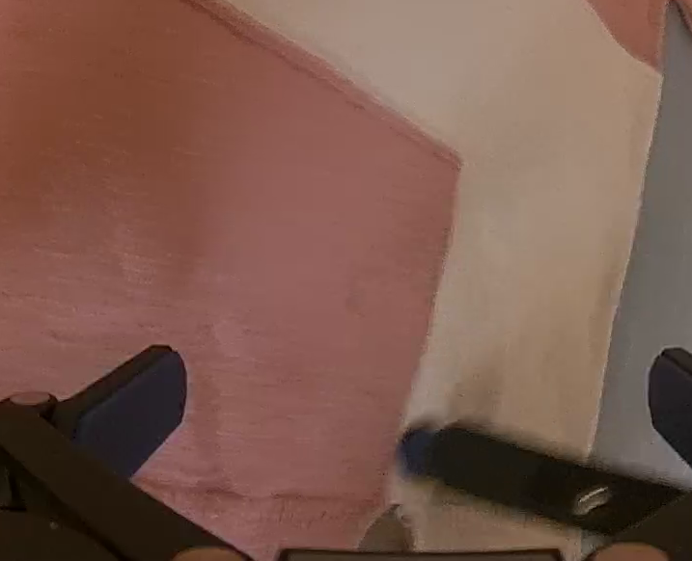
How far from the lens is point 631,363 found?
0.369 m

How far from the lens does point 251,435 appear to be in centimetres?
19.4

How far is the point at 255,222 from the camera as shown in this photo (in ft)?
0.612

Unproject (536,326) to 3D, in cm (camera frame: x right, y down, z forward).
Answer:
(7.8, 2.0, 29.0)

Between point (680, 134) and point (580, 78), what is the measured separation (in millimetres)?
140

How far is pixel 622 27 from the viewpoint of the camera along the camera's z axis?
323 mm

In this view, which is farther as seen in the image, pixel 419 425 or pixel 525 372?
pixel 525 372

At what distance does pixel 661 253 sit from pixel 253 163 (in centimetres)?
28.8

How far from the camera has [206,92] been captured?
17.1 centimetres

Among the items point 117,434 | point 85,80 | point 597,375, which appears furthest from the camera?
point 597,375

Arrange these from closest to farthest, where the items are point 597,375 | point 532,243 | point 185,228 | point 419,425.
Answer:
point 185,228, point 419,425, point 532,243, point 597,375

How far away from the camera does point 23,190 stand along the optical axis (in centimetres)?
14.2

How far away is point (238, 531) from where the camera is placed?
0.635 ft

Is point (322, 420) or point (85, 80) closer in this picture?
point (85, 80)

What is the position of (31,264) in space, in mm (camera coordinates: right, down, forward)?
(-68, -2, 145)

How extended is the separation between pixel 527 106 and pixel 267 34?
12.7 cm

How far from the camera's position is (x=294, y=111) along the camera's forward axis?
0.191 metres

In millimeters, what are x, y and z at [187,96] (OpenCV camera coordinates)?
(-39, -43, 168)

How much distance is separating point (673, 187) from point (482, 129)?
201 millimetres

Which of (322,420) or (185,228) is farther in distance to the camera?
(322,420)

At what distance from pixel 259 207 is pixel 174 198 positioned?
2.6 centimetres

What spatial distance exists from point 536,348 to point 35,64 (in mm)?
224

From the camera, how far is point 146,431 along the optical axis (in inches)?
4.88
